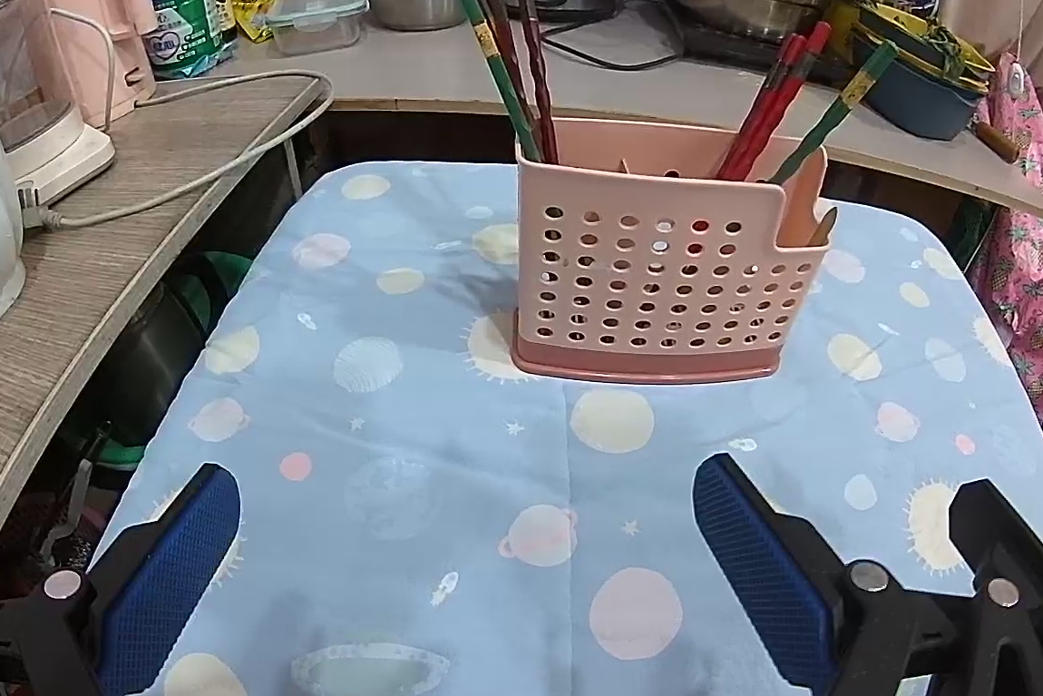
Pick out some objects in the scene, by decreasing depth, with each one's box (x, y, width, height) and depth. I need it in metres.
pink plastic utensil holder: [512, 119, 316, 264], 0.287 m
red chopstick: [716, 34, 88, 147], 0.256 m
red chopstick: [728, 21, 103, 160], 0.250 m
green chopstick: [767, 41, 131, 144], 0.195 m

